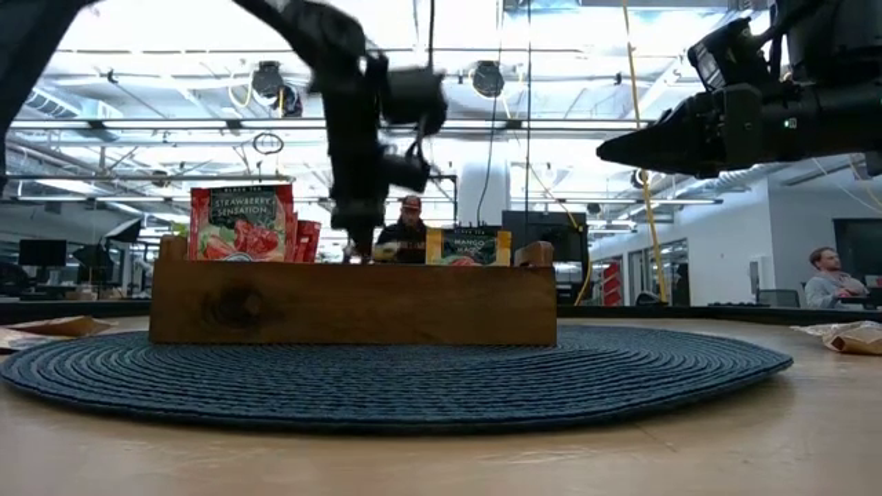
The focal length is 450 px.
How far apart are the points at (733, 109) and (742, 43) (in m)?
0.077
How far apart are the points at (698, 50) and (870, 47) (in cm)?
11.1
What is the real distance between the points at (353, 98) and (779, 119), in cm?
37.1
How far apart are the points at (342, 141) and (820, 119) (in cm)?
41.2
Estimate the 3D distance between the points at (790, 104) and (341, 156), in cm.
39.9
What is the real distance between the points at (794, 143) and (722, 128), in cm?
9.6
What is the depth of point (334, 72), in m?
0.490
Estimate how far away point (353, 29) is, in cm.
46.6
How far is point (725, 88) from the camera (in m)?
0.286
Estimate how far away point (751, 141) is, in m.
0.285
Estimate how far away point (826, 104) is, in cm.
32.6
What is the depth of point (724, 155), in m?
0.291
